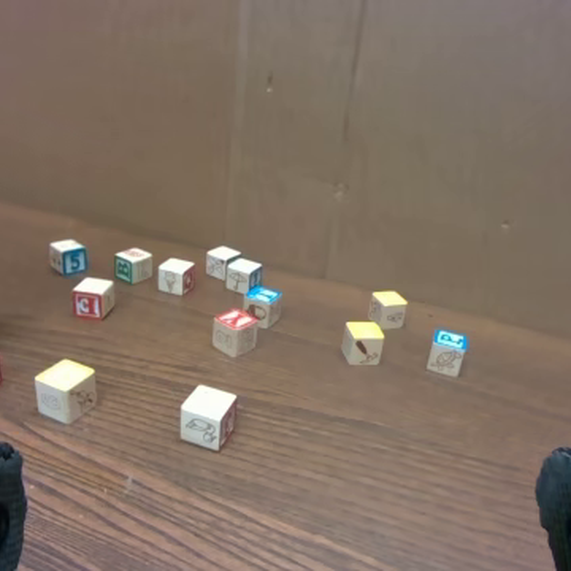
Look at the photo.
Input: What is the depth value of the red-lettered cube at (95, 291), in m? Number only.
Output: 0.494
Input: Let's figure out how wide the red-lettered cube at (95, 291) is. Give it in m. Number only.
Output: 0.038
